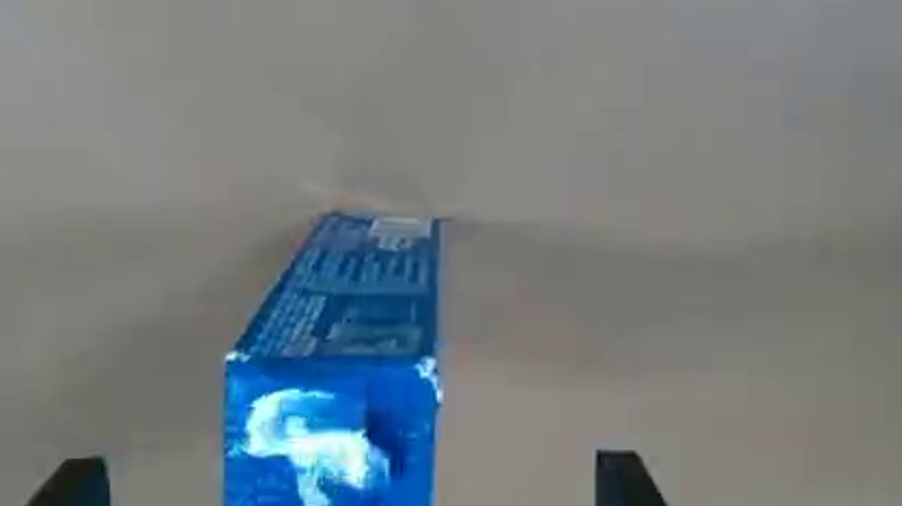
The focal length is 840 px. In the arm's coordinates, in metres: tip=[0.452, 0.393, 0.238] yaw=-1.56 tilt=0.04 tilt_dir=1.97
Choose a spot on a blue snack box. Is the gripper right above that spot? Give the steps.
Blue snack box: pixel (336, 401)
Going straight down, the gripper lands at: (386, 327)
Gap right in the picture ≈ -0.011 m
Gap up in the picture ≈ -0.013 m
Picture right, in the arm's axes = (cos(yaw), sin(yaw)) = (cos(-1.56), sin(-1.56)) = (0.011, -1.000)
Picture up, in the arm's axes = (-sin(yaw), cos(yaw)) = (1.000, 0.011)
Move = gap right × picture right + gap up × picture up = -0.011 × (0.011, -1.000) + (-0.013) × (1.000, 0.011) = (-0.013, 0.011) m
Target = tip + move = (0.452, 0.393) + (-0.013, 0.011) = (0.439, 0.404) m
Distance to move = √((-0.013)² + 0.011²) = 0.017 m
Lined up (within 0.02 m)? 0.017 < 0.02, so yes
